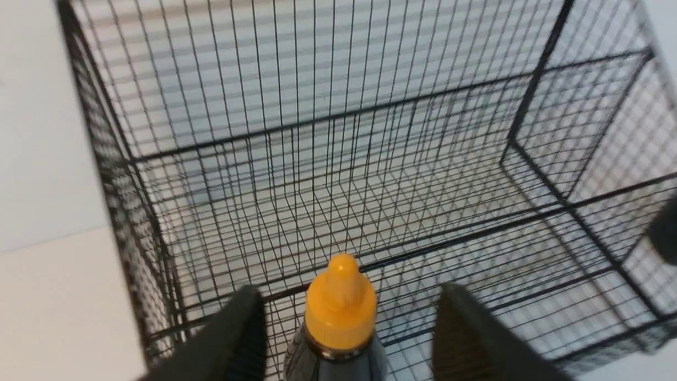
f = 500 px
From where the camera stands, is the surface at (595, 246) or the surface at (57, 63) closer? The surface at (57, 63) is nearer.
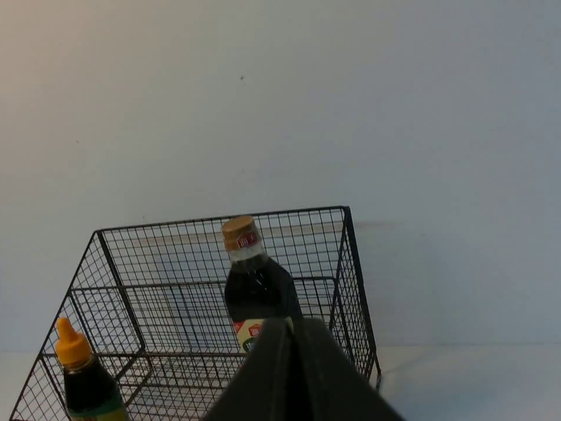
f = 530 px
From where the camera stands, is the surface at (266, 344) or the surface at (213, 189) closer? The surface at (266, 344) is nearer.
